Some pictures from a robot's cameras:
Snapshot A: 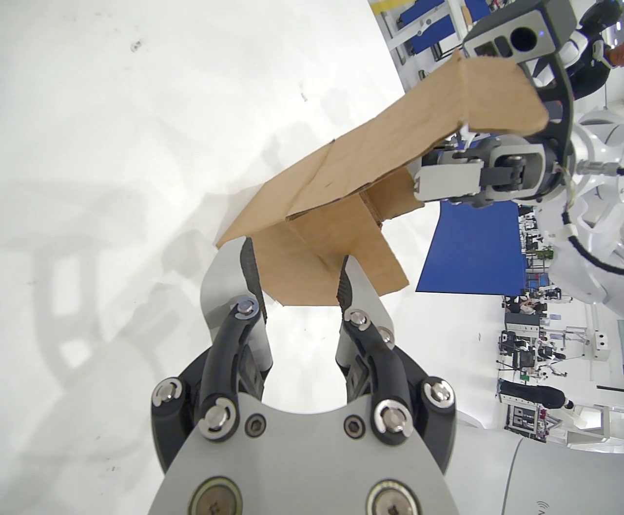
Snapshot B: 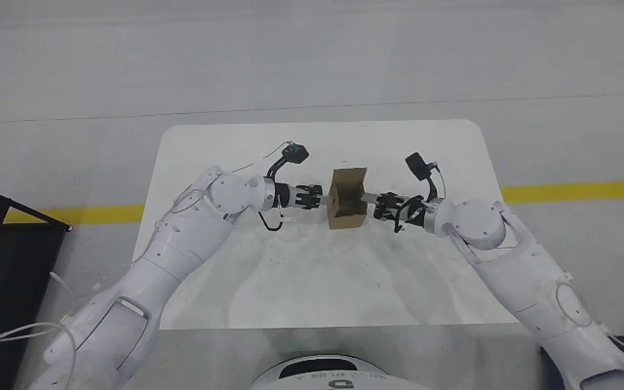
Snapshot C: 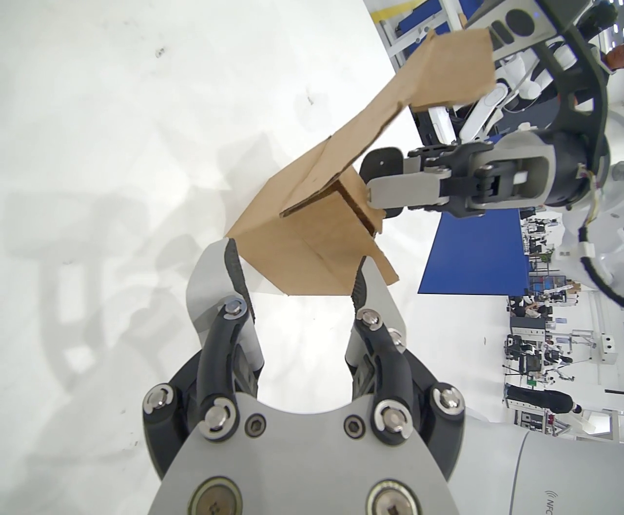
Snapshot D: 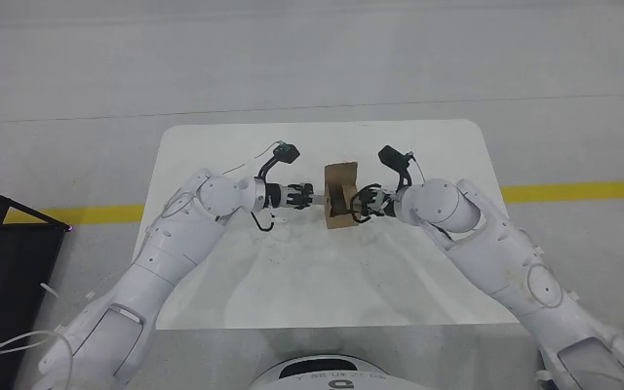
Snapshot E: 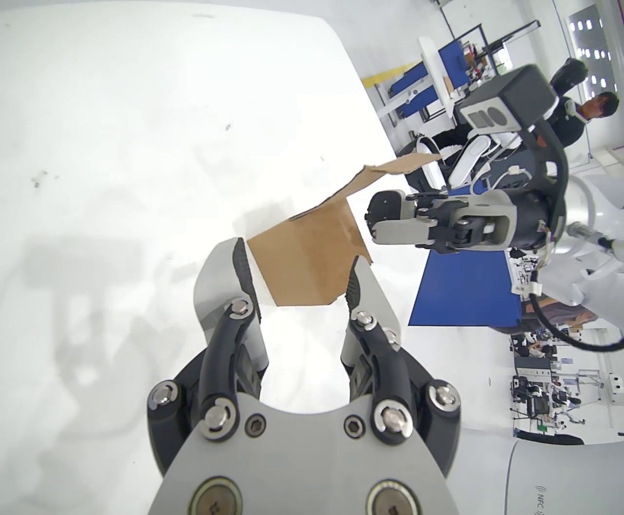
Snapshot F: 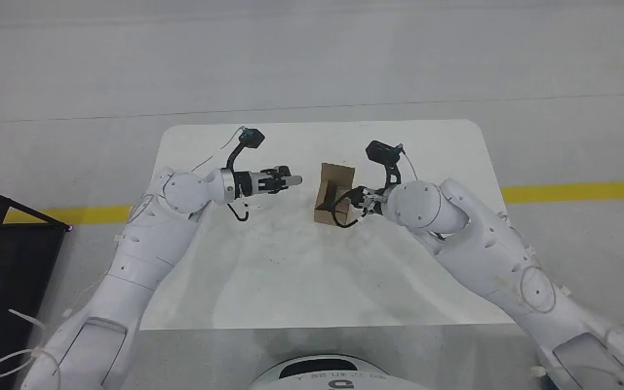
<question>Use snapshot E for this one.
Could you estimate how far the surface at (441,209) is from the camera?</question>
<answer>8.0 in</answer>
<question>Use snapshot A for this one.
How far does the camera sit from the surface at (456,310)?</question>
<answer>129.9 in</answer>
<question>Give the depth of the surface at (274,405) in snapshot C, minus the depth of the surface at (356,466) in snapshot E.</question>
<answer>6.1 in</answer>
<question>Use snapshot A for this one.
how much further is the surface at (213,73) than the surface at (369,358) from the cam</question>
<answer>4.1 in</answer>
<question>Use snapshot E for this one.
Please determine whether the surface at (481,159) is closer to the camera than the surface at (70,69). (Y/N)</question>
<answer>N</answer>
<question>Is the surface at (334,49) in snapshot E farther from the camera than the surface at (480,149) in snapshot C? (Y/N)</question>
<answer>Y</answer>
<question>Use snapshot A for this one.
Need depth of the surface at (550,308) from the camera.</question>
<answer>209.6 in</answer>
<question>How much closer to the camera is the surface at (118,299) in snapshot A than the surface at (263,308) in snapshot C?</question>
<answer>2.9 in</answer>
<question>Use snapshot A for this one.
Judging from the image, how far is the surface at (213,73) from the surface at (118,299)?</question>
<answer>7.3 in</answer>
